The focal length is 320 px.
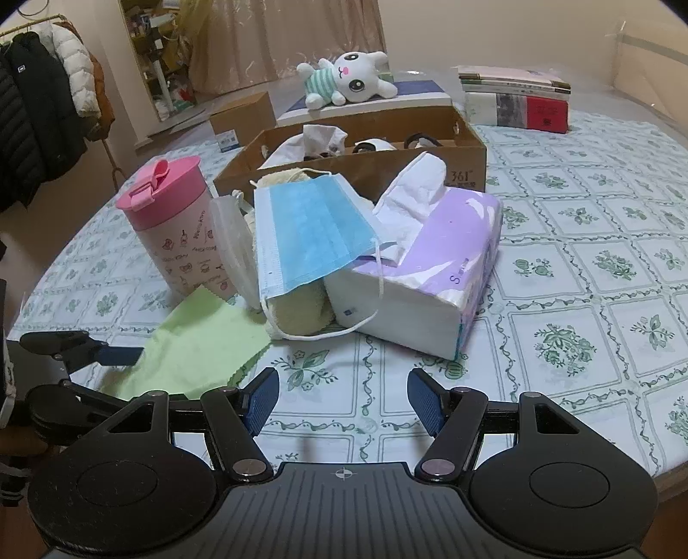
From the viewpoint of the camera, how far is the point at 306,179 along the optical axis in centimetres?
33.4

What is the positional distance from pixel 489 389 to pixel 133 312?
37.2 cm

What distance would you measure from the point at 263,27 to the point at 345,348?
2287mm

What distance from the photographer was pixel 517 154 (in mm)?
412

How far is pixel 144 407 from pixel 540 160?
0.54 m

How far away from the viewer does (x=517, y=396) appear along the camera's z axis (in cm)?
18.3

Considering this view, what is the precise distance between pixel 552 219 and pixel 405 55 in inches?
49.86

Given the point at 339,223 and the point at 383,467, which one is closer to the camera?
the point at 383,467

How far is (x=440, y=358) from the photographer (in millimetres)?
216

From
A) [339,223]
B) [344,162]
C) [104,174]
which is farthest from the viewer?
[104,174]

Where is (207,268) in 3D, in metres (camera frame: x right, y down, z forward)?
(-0.126, -0.027, 0.283)

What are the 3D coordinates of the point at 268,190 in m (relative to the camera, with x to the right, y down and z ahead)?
(-0.077, -0.111, 0.315)

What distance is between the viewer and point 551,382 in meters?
0.18

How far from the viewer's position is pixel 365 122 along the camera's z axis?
0.48 metres

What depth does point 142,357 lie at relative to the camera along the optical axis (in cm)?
27.4

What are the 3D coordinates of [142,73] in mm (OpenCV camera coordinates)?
(-1229, -1380, 1331)

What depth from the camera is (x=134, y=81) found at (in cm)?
128.9

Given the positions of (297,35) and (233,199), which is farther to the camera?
(297,35)

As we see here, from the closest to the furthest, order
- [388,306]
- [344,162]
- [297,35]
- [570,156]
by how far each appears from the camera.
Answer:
[388,306], [344,162], [570,156], [297,35]

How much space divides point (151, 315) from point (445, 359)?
0.30m

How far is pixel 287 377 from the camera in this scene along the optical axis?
233 mm

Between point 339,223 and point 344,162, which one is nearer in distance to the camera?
point 339,223

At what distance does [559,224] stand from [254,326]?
33.2 cm
